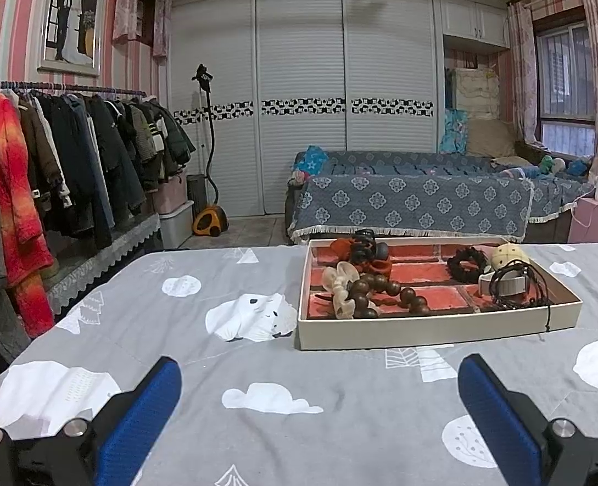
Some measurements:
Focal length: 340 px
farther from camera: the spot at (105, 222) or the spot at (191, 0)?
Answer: The spot at (191, 0).
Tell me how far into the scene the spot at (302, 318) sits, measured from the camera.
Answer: Approximately 13 inches.
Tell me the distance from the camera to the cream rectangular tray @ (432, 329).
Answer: Approximately 12 inches.
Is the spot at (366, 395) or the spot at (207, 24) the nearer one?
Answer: The spot at (366, 395).
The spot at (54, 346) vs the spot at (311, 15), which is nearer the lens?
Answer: The spot at (54, 346).
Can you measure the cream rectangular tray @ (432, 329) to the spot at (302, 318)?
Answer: Approximately 5 inches.
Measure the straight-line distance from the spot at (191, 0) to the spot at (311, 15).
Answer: Approximately 53 inches.
